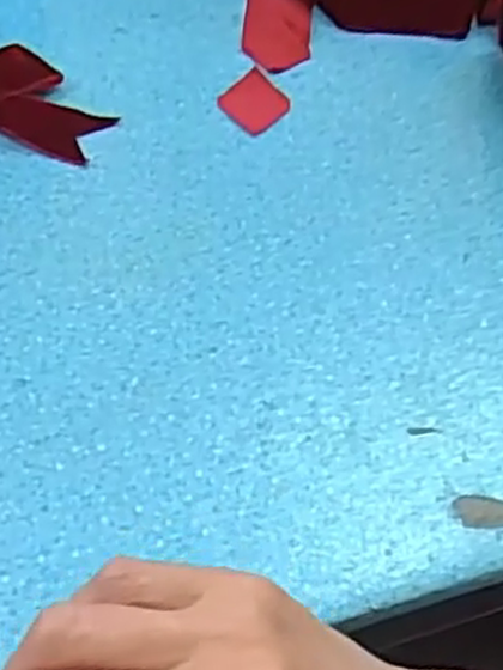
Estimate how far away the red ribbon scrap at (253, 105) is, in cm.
49.3
